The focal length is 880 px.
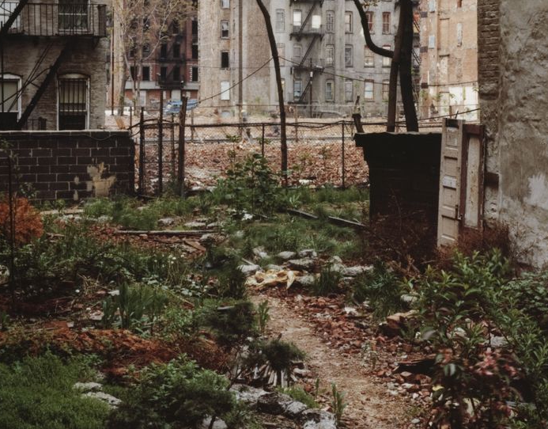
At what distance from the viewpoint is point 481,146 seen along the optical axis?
7475 millimetres

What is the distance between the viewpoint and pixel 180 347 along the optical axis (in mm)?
5844

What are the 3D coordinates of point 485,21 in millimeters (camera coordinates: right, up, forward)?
(1787, 1627, 7173)

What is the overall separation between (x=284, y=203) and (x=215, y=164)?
7.72 ft

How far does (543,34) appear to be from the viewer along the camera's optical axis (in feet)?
21.1

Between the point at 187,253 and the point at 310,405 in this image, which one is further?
the point at 187,253

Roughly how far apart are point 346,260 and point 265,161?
3725mm

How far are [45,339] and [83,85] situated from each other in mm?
5012

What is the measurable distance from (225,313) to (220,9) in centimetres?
2751

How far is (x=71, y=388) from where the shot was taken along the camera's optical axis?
530cm

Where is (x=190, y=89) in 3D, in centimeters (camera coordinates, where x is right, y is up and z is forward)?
(-308, 470, 3304)

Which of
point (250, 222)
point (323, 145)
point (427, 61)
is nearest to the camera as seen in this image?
point (250, 222)

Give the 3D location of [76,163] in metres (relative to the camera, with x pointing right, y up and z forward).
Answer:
(-1.96, 0.52, 9.04)

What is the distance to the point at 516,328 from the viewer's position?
12.3 feet

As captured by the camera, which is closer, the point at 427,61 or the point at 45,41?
the point at 45,41

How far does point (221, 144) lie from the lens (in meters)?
16.8

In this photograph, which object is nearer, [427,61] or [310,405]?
[310,405]

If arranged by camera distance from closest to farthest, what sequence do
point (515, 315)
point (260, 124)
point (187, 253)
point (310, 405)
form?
1. point (515, 315)
2. point (310, 405)
3. point (187, 253)
4. point (260, 124)

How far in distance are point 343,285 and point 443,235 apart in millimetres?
1194

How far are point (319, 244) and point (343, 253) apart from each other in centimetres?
34

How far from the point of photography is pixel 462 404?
11.7 ft

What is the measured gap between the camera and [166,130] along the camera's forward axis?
72.3ft

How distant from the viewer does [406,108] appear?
41.8ft
